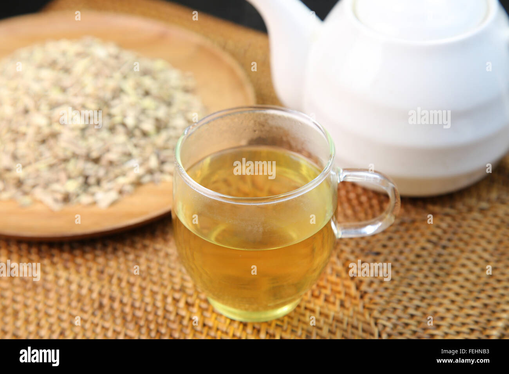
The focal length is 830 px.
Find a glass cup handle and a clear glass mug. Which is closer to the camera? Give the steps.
Glass cup handle: at (378, 220), depth ≈ 38.7 cm
Clear glass mug: at (255, 221), depth ≈ 34.8 cm
Depths: 34.8 < 38.7
Closer to the camera: clear glass mug
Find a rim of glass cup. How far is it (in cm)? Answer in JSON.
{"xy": [254, 199], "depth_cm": 33.9}
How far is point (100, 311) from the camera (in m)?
0.418
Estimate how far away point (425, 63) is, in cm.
42.2
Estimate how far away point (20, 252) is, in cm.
45.1
